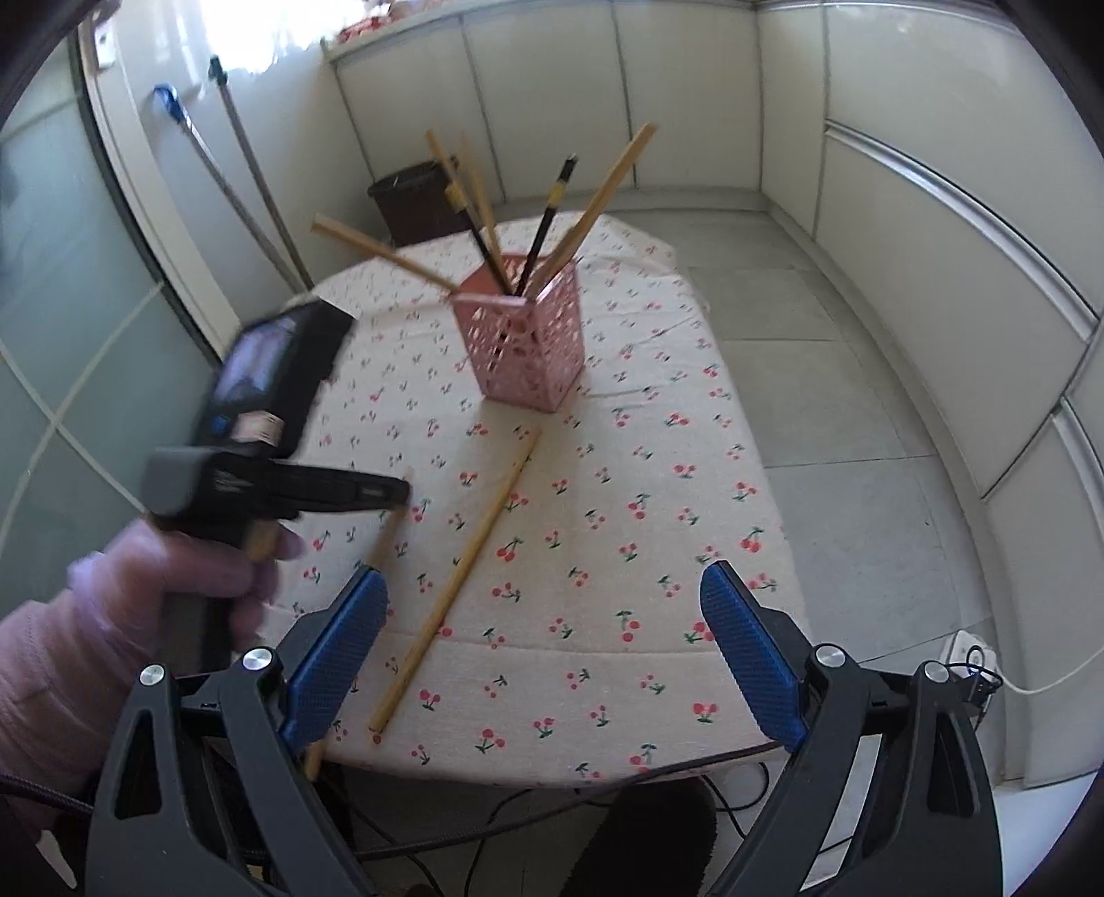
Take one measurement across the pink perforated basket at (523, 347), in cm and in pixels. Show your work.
Real size ≈ 8.9 cm
Opposite edges: (464, 342), (581, 333)
Apparent size = √((581 - 464)² + (342 - 333)²) = 117 px
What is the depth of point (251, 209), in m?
0.60
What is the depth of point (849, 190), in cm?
56.1
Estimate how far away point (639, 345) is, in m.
0.36
